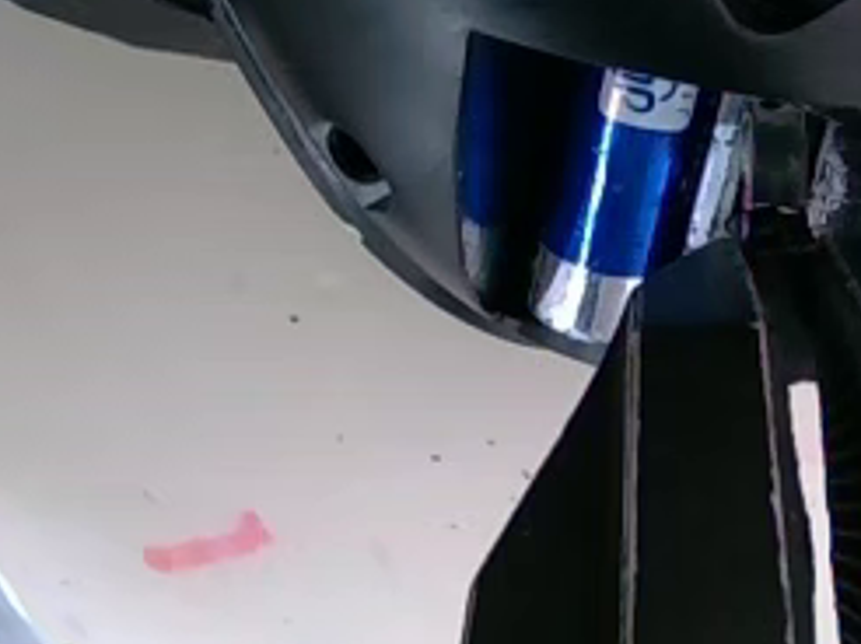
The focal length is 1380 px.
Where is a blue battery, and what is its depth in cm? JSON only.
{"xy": [621, 201], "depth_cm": 11.1}
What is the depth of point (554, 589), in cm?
6.6
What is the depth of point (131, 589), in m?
0.183
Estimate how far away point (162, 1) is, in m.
0.110
